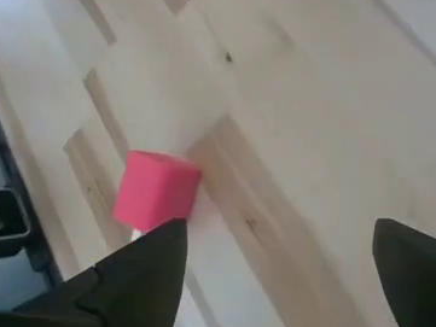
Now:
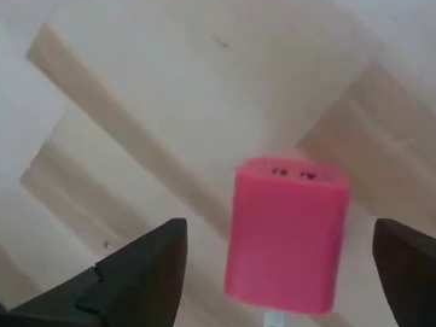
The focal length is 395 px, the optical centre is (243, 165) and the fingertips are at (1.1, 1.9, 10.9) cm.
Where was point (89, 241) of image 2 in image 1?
[83, 187]
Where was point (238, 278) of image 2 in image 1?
[119, 207]
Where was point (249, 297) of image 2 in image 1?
[124, 218]
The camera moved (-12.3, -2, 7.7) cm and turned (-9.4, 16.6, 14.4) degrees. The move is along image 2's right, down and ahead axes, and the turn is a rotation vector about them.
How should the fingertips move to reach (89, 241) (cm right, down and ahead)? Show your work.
Same point in image 1: (83, 187)
Lens distortion: small
Without the rotation = (83, 187) rotated by (9.4, -16.6, -14.4) degrees = (-66, 183)
Parallax in x = -66 − 89 = -155 px
Pixels from centre = -66 − 243 = -309 px
Depth = (focal length × move right − pixels from centre × move ahead) ÷ parallax = (395 × (-12.3) − (-309) × 7.7) ÷ (-155) = (-4858.5 − (-2379.3)) ÷ (-155) = -2479.2 ÷ (-155) = 16.0 cm
Right of the camera = (x − centre x) × depth ÷ focal length = (89 − 243) × 16.0 ÷ 395 = -6.2 cm
Down from the camera = (y − centre y) × depth ÷ focal length = (241 − 165) × 16.0 ÷ 395 = 3.1 cm
Offset = (right, down, depth) − fingertips = (-6.2, 3.1, 16.0) − (1.1, 1.9, 10.9) = (-7.3, 1.2, 5.1) cm
If I closed now, would that point be between the fingertips? no
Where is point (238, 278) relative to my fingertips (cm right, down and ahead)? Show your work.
Same point in image 1: (119, 207)
Lens distortion: small
Without the rotation = (119, 207) rotated by (9.4, -16.6, -14.4) degrees = (-11, 193)
Parallax in x = -11 − 238 = -249 px
Pixels from centre = -11 − 243 = -254 px
Depth = (focal length × move right − pixels from centre × move ahead) ÷ parallax = (395 × (-12.3) − (-254) × 7.7) ÷ (-249) = (-4858.5 − (-1955.8)) ÷ (-249) = -2902.7 ÷ (-249) = 11.7 cm
Right of the camera = (x − centre x) × depth ÷ focal length = (238 − 243) × 11.7 ÷ 395 = -0.1 cm
Down from the camera = (y − centre y) × depth ÷ focal length = (278 − 165) × 11.7 ÷ 395 = 3.3 cm
Offset = (right, down, depth) − fingertips = (-0.1, 3.3, 11.7) − (1.1, 1.9, 10.9) = (-1.2, 1.4, 0.8) cm
If I closed now, would that point be between the fingertips? maybe
